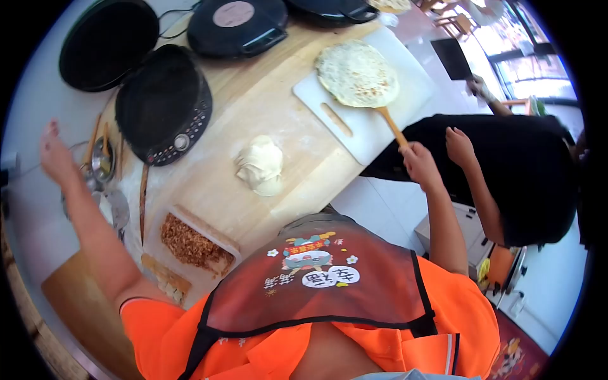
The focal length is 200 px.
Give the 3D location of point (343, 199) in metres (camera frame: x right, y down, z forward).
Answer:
(0.343, 0.003, 1.367)

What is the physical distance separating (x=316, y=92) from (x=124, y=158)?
62.5cm

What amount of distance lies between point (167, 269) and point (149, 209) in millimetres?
197

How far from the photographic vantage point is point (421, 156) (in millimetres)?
370

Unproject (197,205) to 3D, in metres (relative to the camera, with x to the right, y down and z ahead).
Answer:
(-0.276, 0.018, 0.496)

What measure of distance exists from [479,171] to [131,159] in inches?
39.75

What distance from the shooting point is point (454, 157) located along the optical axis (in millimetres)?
401

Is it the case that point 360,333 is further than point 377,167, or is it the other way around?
point 377,167

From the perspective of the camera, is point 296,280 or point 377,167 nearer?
point 296,280

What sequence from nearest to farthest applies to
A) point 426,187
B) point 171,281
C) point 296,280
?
point 296,280
point 426,187
point 171,281

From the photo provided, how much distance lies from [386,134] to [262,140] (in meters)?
0.341

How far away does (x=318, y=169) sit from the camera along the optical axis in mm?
513

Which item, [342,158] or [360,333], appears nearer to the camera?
[360,333]

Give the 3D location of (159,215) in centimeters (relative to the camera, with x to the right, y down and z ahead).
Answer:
(-39.5, 4.8, 46.2)

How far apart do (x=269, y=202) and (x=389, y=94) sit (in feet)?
1.487

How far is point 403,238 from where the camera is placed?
138.8cm

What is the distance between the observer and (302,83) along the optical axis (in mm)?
454

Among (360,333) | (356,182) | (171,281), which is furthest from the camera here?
(356,182)

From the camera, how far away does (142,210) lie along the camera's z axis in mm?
469

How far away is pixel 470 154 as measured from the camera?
0.342 metres

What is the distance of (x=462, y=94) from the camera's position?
0.433 metres

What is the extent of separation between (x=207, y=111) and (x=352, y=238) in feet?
1.377

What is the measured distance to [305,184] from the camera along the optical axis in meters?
0.521
